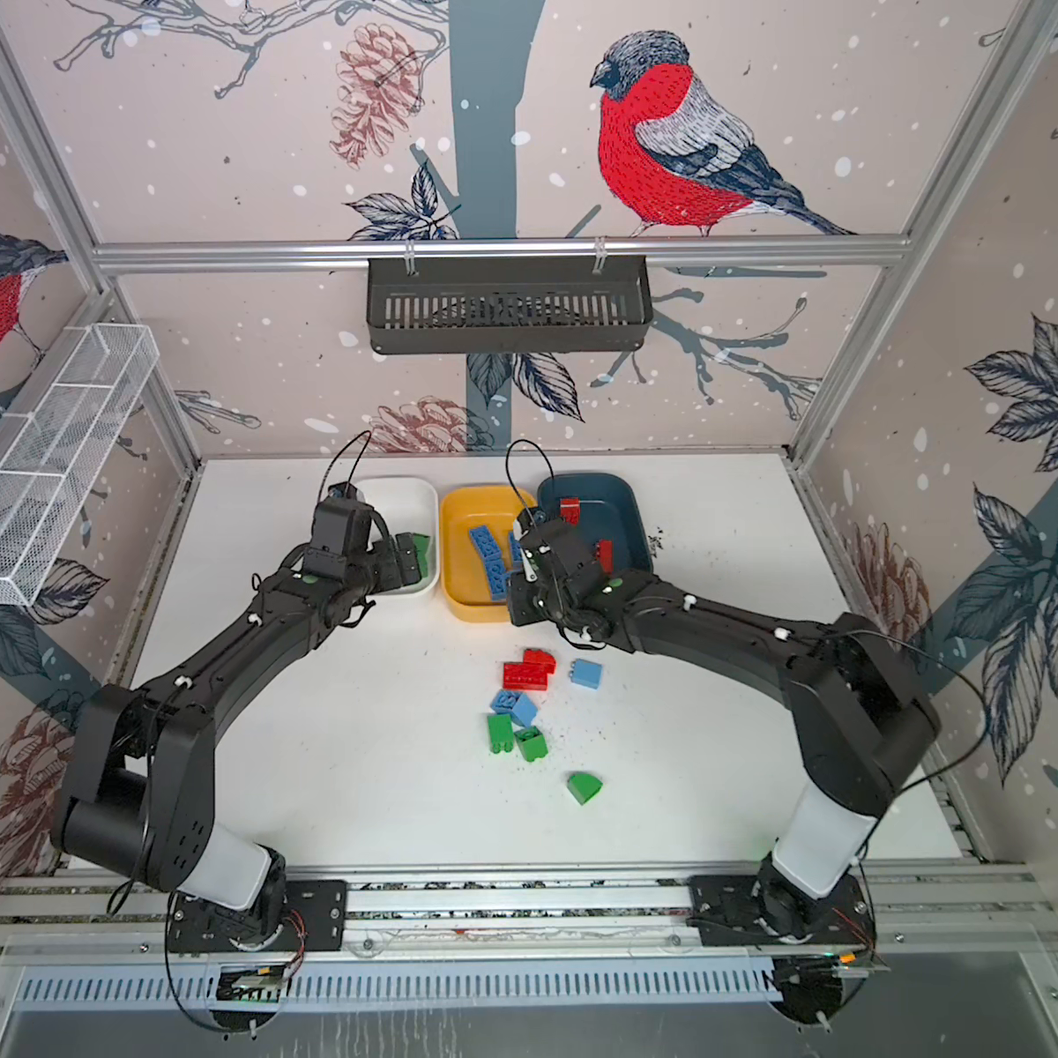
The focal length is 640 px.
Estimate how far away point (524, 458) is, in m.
1.27
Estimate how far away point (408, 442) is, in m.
1.26
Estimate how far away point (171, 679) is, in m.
0.49
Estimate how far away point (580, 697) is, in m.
0.94
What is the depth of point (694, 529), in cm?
111.5
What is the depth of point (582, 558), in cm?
71.1
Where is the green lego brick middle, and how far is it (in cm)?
(532, 745), 85.8 cm
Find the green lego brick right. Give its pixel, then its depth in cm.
(584, 786), 82.1 cm
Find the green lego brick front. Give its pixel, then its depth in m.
(501, 729), 0.869 m
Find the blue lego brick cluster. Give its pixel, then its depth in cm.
(517, 704), 87.6 cm
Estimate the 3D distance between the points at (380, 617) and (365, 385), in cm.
43.3
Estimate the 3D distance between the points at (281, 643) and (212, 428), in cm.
78.1
